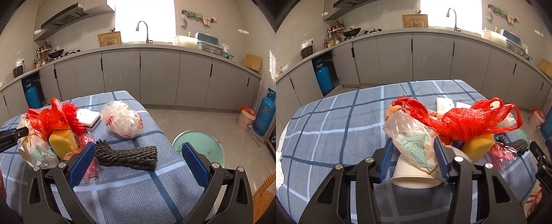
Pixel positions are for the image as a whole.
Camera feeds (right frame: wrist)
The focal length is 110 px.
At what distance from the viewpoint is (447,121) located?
0.142 meters

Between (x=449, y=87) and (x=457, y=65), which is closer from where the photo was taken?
(x=449, y=87)

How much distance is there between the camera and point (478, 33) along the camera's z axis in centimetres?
102.5

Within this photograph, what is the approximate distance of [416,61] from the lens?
3.538ft

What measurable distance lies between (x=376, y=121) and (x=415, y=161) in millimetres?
184

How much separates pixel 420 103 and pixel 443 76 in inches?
43.22

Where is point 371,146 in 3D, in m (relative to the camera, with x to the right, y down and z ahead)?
(-0.087, 0.071, 0.208)

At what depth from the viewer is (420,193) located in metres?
0.138

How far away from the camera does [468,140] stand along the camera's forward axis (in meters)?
0.144

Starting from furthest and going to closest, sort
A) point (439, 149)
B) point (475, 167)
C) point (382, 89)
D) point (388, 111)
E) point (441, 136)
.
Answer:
point (382, 89) > point (388, 111) > point (441, 136) > point (439, 149) > point (475, 167)

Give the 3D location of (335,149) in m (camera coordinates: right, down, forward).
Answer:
(-0.188, 0.089, 0.196)

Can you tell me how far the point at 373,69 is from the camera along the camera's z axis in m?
1.251

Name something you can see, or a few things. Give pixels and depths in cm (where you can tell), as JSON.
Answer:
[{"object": "clear printed plastic bag", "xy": [410, 136]}, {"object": "white paper cup", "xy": [414, 176], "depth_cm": 10.7}, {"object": "blue checked tablecloth", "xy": [332, 131], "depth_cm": 23.8}, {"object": "white tissue", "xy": [278, 165]}, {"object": "red plastic bag", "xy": [464, 122], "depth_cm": 13.3}, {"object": "yellow sponge", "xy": [477, 148], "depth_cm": 13.9}]

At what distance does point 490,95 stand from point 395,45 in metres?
1.304

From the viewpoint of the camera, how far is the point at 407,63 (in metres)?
1.117

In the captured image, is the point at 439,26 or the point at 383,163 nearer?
the point at 383,163

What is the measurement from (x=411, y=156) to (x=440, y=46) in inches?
43.85

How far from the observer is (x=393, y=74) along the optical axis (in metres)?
1.242
